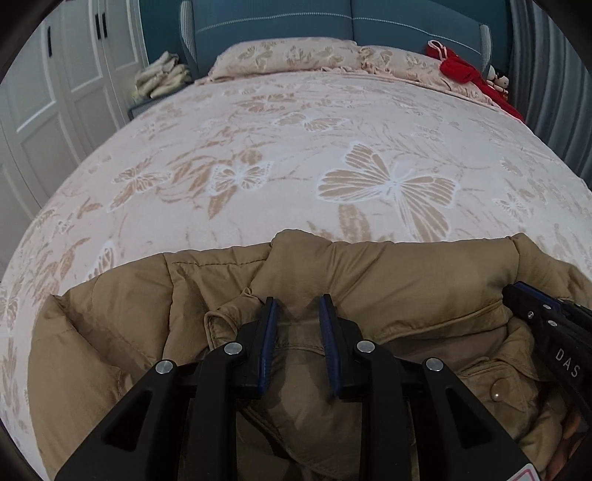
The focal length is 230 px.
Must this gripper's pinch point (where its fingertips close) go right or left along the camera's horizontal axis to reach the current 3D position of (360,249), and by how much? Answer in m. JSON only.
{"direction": "right", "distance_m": 0.036}

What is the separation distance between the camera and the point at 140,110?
98.3cm

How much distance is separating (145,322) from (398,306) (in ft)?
0.406

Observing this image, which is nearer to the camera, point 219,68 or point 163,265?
point 163,265

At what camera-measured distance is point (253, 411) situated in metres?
0.082

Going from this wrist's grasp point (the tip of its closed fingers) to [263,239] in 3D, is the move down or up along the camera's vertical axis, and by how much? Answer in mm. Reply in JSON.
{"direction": "up", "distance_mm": 41}

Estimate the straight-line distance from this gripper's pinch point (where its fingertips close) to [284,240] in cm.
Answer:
4.0

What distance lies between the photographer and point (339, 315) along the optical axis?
0.363 ft

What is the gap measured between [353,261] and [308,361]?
0.058 metres

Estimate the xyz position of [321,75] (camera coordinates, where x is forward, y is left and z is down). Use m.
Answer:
(0.618, -0.083, -0.591)

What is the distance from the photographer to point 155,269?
0.113 meters

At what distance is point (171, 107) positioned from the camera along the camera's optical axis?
0.516 meters

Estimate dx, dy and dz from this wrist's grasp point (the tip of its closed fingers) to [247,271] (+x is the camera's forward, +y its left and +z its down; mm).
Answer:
(2, 29, -21)

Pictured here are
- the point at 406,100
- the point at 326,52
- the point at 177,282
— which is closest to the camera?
the point at 177,282

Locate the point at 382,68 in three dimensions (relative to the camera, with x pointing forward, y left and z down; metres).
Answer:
(0.667, -0.344, -0.730)

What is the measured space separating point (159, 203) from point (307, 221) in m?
0.152

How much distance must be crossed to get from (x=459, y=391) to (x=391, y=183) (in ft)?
0.631

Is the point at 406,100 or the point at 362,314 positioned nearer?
the point at 362,314

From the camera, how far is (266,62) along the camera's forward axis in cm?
68.6

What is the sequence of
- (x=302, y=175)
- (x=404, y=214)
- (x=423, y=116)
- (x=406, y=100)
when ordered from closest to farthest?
(x=404, y=214) < (x=302, y=175) < (x=423, y=116) < (x=406, y=100)

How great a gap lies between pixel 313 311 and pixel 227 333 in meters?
0.045

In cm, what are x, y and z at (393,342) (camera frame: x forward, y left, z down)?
(10.0, -4.7, 4.6)

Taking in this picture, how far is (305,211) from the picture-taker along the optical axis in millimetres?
180

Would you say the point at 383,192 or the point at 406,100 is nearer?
the point at 383,192

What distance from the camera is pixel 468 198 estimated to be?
186 millimetres

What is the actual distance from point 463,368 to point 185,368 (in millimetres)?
134

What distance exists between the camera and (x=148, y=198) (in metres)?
0.208
